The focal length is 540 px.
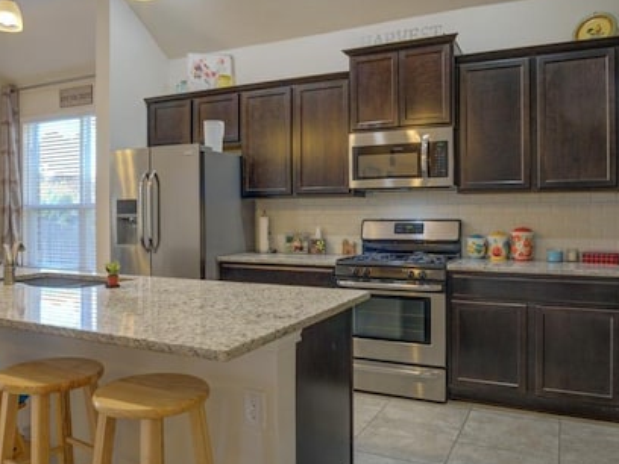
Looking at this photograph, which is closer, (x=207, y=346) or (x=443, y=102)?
(x=207, y=346)

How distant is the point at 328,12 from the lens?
444 cm

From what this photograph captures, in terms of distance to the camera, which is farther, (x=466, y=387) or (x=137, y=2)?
(x=137, y=2)

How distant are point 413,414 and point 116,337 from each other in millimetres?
2396

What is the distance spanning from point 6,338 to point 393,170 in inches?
108

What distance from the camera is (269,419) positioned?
1.81m

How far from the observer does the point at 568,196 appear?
3926mm

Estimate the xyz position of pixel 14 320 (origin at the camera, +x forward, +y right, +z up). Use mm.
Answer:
(1773, -990, -297)

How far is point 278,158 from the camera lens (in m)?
4.54

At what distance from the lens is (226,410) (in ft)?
6.24

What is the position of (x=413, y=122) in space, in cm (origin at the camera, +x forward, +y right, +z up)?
(394, 75, 80)

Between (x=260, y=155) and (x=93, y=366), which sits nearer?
(x=93, y=366)

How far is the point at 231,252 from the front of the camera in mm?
4541

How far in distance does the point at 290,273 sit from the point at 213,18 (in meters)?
2.40

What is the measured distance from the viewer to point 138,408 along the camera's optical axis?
5.07ft

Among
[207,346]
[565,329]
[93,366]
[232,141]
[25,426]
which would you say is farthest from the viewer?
[232,141]

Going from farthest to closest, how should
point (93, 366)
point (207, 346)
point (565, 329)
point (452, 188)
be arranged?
point (452, 188)
point (565, 329)
point (93, 366)
point (207, 346)

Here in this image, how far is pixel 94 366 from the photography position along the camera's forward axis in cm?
194

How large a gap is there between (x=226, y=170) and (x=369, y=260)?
1442mm

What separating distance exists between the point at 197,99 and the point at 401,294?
2552 mm

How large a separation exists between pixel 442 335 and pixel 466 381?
323mm

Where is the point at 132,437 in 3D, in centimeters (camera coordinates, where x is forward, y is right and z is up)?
(211, -69, -80)

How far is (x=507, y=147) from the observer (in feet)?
12.3
